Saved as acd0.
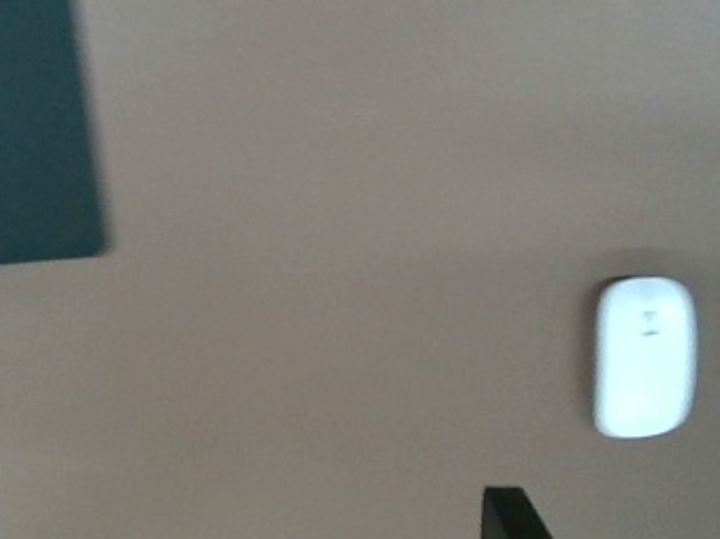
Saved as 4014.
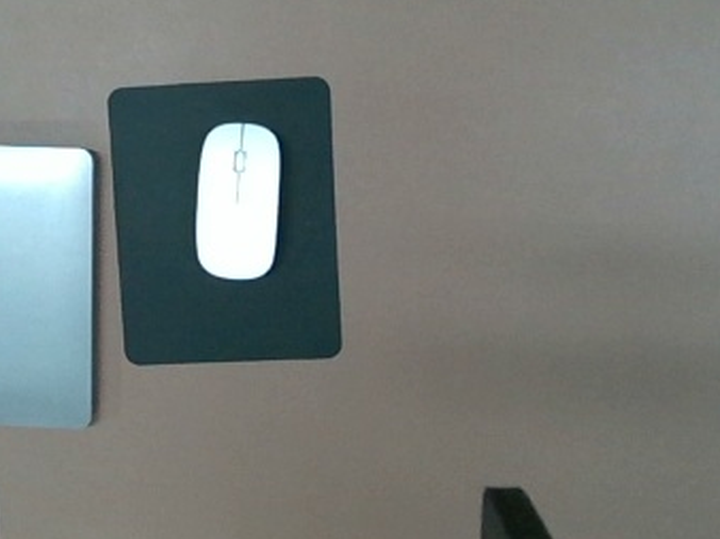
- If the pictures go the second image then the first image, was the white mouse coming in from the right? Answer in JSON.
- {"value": "no"}
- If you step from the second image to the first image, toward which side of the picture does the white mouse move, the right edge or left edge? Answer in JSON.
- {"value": "right edge"}
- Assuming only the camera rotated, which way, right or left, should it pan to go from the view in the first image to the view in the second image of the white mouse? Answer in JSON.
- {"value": "right"}
